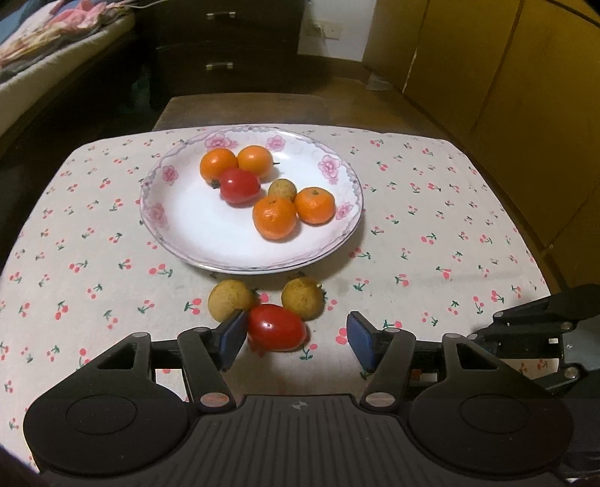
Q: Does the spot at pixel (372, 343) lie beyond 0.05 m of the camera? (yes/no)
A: yes
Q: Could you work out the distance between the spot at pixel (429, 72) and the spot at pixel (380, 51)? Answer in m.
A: 0.382 m
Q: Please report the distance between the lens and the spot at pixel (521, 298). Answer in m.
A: 0.223 m
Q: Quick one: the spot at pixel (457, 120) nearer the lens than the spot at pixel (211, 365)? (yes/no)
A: no
